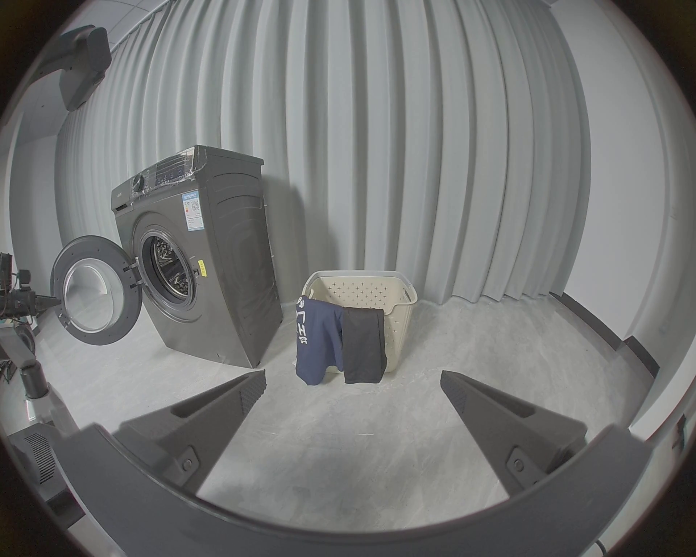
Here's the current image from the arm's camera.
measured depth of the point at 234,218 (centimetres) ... 57.5
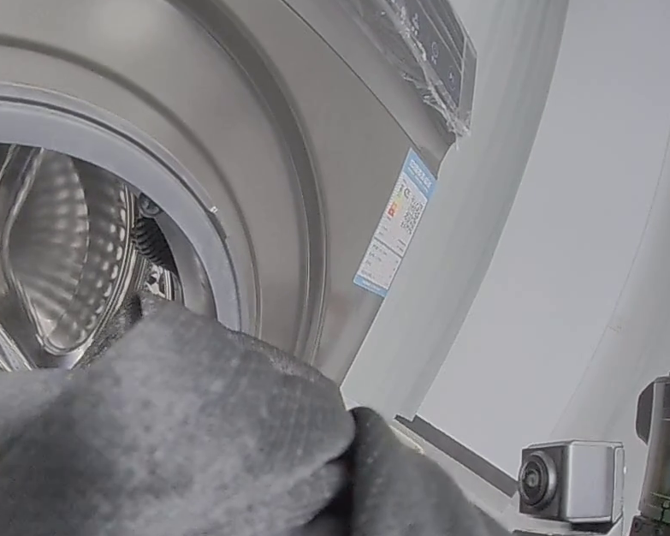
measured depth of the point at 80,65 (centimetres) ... 15.1
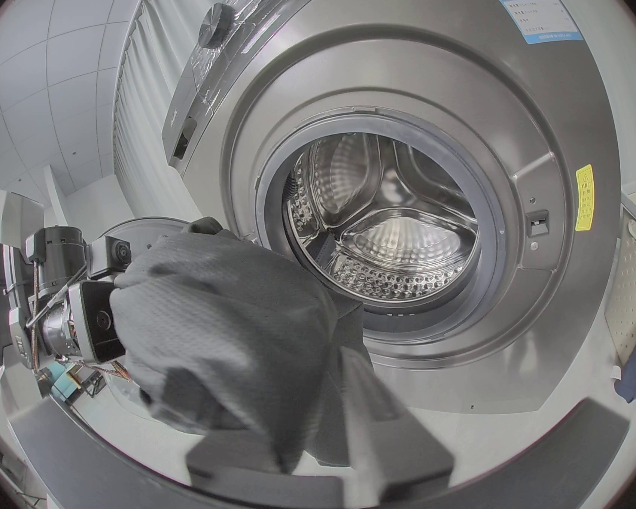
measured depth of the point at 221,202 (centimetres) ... 31.2
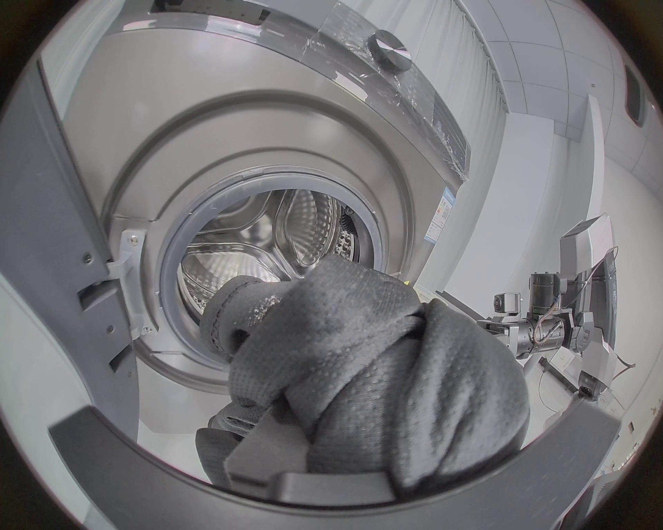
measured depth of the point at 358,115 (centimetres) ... 15.5
